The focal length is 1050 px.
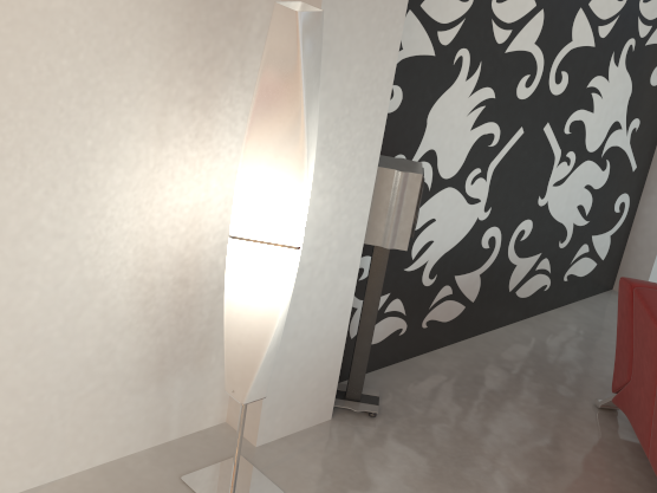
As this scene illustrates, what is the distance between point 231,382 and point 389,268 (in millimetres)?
1152

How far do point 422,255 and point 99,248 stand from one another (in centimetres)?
168

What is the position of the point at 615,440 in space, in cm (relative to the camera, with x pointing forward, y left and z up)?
(456, -127, -86)

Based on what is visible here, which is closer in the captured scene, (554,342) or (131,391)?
(131,391)

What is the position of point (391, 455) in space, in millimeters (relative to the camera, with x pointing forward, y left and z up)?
(4209, -256, -848)

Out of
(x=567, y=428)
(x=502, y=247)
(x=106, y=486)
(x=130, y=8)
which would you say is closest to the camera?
(x=130, y=8)

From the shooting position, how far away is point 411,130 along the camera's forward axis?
4285 millimetres

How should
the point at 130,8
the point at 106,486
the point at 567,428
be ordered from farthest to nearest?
the point at 567,428, the point at 106,486, the point at 130,8

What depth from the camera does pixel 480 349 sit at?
515cm

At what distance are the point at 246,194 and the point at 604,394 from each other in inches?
95.6

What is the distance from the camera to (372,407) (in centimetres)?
444

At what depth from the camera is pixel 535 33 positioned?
15.0 ft

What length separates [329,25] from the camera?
3479 millimetres

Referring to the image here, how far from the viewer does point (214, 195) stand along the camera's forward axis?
3.72 m

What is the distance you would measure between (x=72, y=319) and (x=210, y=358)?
68 centimetres

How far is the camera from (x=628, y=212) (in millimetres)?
5802

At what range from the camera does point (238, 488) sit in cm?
386

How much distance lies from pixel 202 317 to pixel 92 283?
1.74 ft

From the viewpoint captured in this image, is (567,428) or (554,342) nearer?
(567,428)

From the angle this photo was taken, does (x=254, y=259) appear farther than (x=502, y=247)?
No

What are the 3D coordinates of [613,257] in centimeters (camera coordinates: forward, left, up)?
(591, -163, -6)

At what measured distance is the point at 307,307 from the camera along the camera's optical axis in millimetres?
3990

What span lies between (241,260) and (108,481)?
3.44ft
